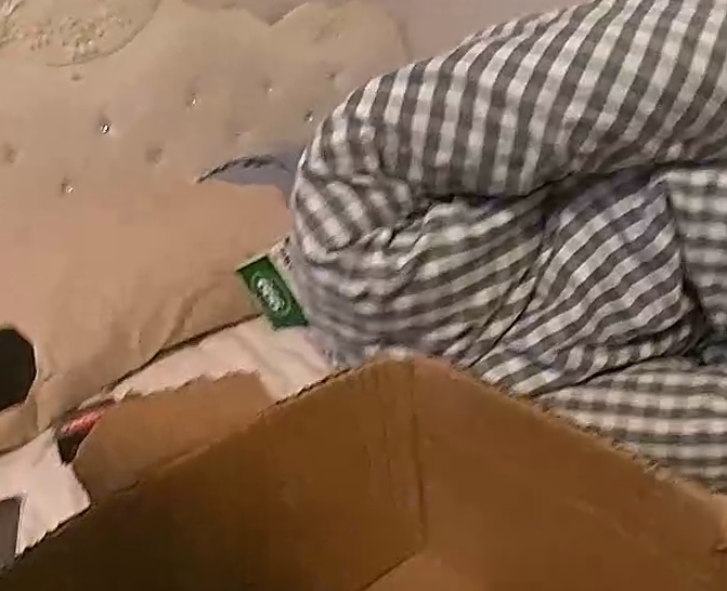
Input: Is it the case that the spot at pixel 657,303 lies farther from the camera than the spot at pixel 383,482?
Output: Yes.
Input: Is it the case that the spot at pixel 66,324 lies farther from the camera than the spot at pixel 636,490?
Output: Yes.
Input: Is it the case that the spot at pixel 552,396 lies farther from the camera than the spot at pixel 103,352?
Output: No.
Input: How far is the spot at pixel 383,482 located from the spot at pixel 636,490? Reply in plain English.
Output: The distance is about 0.160 m.
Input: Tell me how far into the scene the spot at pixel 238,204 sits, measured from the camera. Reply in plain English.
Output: I'd say 0.916 m.
